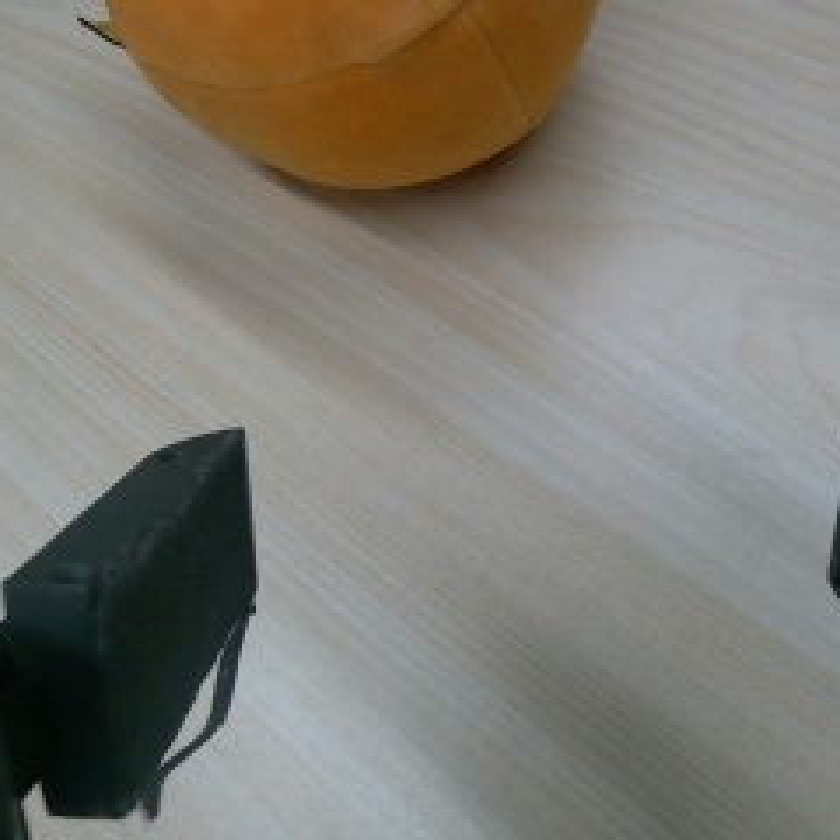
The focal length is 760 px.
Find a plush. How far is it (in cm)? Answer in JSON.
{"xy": [348, 78], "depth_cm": 15.5}
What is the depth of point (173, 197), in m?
0.234
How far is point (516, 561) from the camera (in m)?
0.171
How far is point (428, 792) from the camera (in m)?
0.154
